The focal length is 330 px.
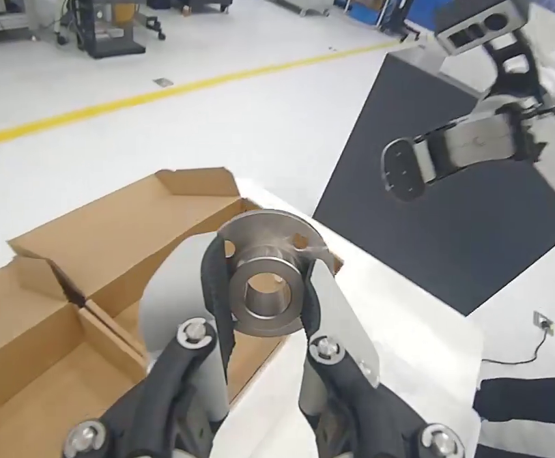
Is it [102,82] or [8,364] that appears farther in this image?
[102,82]

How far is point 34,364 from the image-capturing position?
1.132ft

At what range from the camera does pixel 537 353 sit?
5.194 ft

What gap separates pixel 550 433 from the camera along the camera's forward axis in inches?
48.66

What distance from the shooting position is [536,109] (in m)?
0.28

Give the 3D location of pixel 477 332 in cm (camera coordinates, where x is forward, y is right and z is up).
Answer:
(59.2, 37.2, -19.1)

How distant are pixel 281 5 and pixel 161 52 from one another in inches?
146.53

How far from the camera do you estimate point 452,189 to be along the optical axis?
1.09m

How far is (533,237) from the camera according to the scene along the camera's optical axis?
100.8 centimetres

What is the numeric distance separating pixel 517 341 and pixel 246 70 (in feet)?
10.10

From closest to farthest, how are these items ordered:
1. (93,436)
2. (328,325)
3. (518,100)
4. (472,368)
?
(93,436), (328,325), (518,100), (472,368)

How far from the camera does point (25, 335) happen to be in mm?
330

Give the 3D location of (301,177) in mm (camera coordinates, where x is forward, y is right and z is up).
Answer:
(2221, 157, 338)

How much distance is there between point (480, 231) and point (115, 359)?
1.14 meters

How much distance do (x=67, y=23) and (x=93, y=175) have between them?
6.236 feet

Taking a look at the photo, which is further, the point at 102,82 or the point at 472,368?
the point at 102,82

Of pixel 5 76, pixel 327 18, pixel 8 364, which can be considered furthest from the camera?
pixel 327 18

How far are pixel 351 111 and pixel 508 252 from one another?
2508mm

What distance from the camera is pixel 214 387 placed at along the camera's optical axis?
0.08 meters

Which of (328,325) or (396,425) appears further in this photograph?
(328,325)

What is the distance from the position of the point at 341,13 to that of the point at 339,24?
60.4 cm

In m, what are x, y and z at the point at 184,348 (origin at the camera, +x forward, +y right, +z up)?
(0.080, -0.024, -0.030)

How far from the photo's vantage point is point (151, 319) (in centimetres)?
8.6
